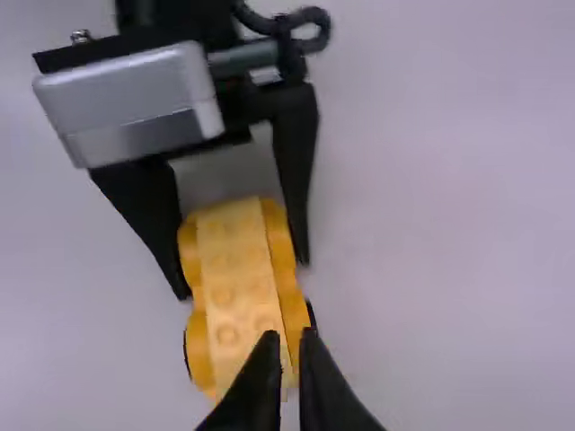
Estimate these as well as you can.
The side offset from the fingertips to the car at column 234, row 279 works out to 0.025 metres to the left.
Counting only the direction the gripper points, the car at column 234, row 279 is ahead of the jaw tips by 0.059 metres.
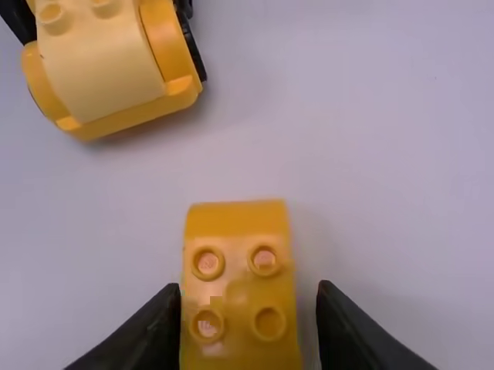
The side offset from the fingertips to the yellow block at column 237, row 300 works out to 0.003 metres to the left.
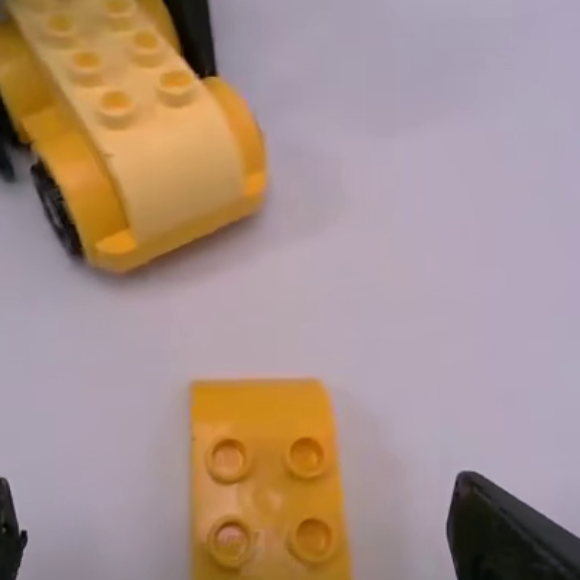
The side offset from the fingertips to the small yellow plastic curved block at column 269, row 512 works out to 0.007 metres to the right.
